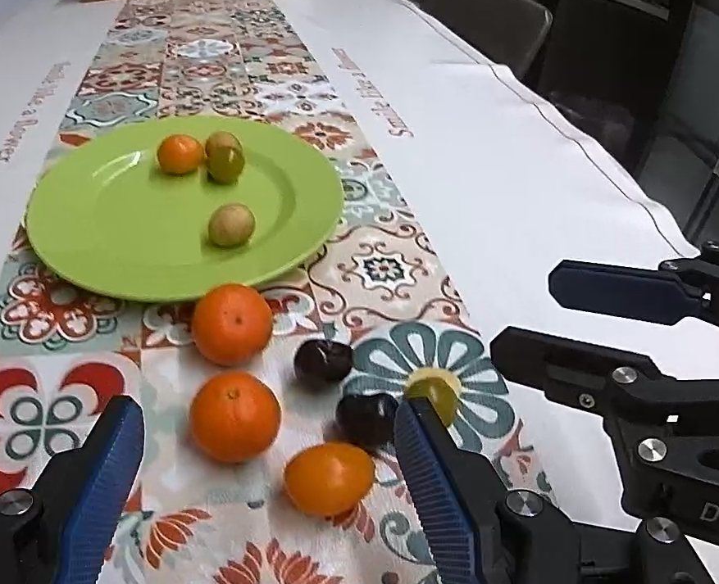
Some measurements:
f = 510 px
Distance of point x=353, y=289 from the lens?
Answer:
approx. 30.1 cm
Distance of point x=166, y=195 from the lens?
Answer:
approx. 33.4 cm
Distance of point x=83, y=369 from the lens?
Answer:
approx. 22.8 cm
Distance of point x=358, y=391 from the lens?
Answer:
approx. 25.0 cm
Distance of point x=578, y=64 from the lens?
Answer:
approx. 194.9 cm
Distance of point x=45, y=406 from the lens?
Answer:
approx. 20.8 cm
